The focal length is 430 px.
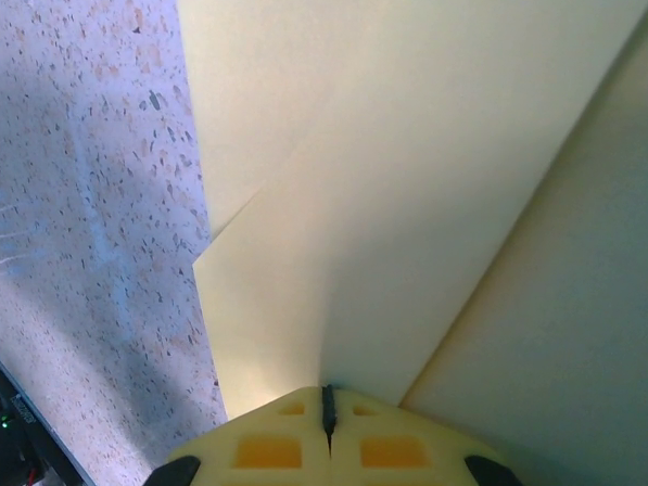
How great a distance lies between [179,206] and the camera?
11.1 cm

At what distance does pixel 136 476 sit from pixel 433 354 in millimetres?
209

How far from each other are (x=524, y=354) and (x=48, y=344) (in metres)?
0.278

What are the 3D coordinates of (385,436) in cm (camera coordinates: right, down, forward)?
(1.0, 3.1, 6.7)

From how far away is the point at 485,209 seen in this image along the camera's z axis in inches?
2.29

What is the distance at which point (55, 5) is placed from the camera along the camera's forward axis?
0.124m

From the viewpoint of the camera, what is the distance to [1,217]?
0.770 feet

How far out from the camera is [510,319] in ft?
0.197

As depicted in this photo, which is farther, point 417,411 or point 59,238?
point 59,238

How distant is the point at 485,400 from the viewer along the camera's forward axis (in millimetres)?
67

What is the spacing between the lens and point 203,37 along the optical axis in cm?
8.6

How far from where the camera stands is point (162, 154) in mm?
109

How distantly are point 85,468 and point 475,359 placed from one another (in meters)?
0.326

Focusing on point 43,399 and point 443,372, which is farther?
point 43,399

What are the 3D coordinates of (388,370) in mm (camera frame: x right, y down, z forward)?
(12, 24, 78)

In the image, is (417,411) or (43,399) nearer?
(417,411)

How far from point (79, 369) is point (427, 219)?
226mm

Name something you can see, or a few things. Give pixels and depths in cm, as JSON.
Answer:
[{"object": "paper", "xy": [411, 205], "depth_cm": 6.6}]
